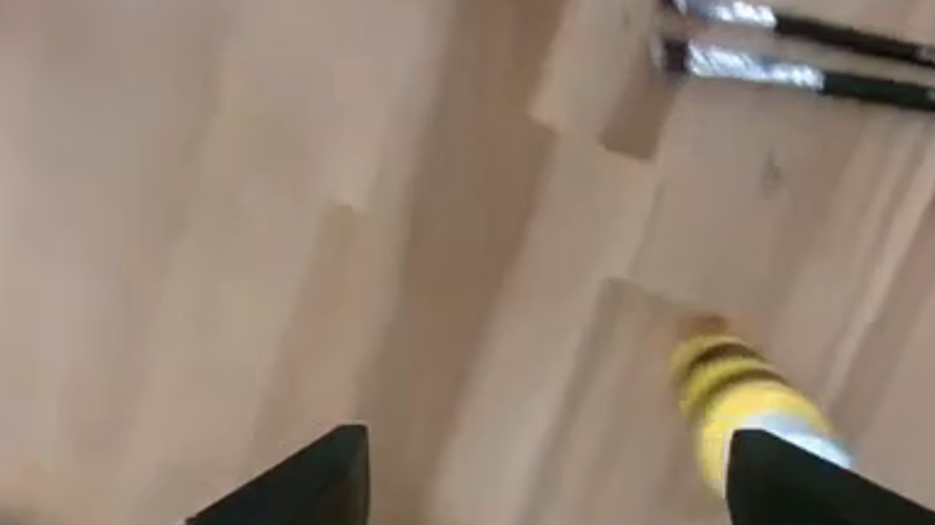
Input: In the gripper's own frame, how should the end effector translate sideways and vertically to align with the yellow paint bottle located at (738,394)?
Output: Right: 2.4 inches, then down: 1.2 inches.
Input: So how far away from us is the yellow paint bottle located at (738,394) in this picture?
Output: 8.3 inches.
